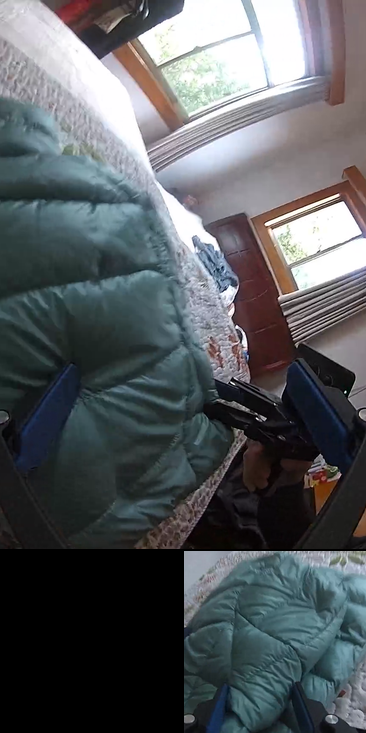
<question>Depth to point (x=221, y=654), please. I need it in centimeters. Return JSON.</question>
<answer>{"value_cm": 13.7}</answer>
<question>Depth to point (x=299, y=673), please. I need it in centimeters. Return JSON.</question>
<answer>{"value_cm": 12.8}</answer>
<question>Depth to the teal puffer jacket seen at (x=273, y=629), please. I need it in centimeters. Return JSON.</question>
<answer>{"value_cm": 13.9}</answer>
